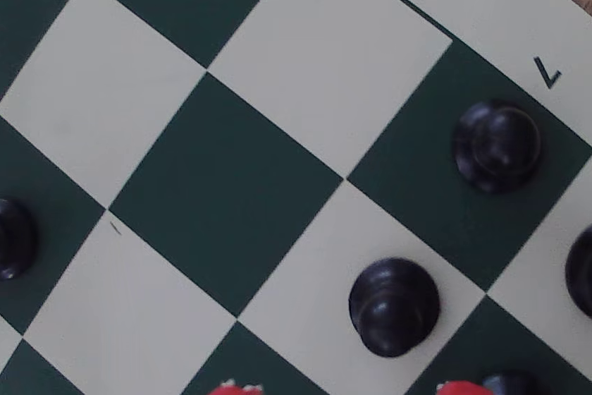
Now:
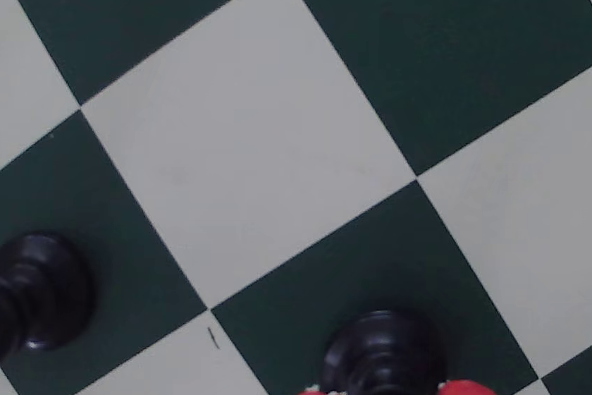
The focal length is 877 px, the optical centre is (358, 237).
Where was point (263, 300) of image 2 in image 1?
[139, 186]
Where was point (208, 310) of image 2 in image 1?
[107, 210]
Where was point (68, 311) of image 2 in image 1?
[17, 239]
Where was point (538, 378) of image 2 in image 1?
[344, 179]
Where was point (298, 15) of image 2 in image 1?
[104, 2]
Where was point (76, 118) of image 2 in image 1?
out of view
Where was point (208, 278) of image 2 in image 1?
[98, 187]
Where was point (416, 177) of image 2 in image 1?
[206, 69]
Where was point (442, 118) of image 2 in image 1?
[211, 26]
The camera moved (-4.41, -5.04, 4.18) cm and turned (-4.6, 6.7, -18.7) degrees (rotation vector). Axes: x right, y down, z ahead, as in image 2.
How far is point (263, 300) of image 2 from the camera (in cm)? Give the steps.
Same point in image 1: (139, 186)
Lens distortion: too large to triangulate
Depth ~ 12.8 cm
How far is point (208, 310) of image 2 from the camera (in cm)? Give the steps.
Same point in image 1: (107, 210)
Lens distortion: too large to triangulate
Depth ~ 12.8 cm
